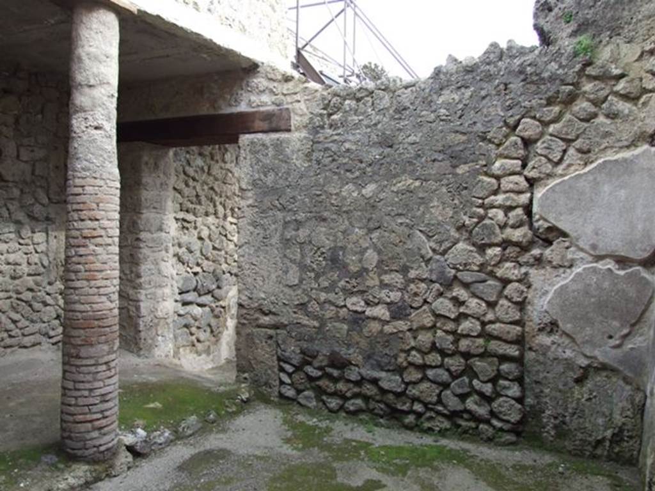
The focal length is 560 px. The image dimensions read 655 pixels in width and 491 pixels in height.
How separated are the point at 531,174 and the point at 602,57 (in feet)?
2.59

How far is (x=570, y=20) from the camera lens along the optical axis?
3.46 metres

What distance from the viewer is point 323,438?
395 centimetres

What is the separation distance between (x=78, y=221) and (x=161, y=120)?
2.18m

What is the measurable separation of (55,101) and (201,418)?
3.71 m

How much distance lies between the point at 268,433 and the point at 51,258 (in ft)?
10.5

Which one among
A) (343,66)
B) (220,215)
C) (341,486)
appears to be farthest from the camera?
(343,66)

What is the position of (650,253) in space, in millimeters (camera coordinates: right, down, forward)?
(1848, 46, 3191)

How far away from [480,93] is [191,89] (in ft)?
8.73

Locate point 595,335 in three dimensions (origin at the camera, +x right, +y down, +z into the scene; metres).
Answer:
(1.61, 0.54, 3.36)

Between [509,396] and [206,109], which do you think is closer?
[509,396]

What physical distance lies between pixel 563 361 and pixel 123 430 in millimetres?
2896

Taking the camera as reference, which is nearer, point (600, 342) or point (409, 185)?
point (600, 342)

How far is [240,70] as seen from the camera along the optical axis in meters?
4.80

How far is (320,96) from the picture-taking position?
441 cm

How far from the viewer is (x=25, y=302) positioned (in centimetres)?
554

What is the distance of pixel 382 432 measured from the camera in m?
4.03

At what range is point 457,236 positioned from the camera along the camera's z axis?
383 centimetres

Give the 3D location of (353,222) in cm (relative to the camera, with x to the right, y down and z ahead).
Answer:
(20, -18, 425)

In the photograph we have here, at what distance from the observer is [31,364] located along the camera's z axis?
17.3ft

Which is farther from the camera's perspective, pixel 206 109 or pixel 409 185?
pixel 206 109

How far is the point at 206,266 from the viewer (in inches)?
275

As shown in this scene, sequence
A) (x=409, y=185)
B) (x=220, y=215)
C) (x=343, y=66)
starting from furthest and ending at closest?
(x=343, y=66), (x=220, y=215), (x=409, y=185)
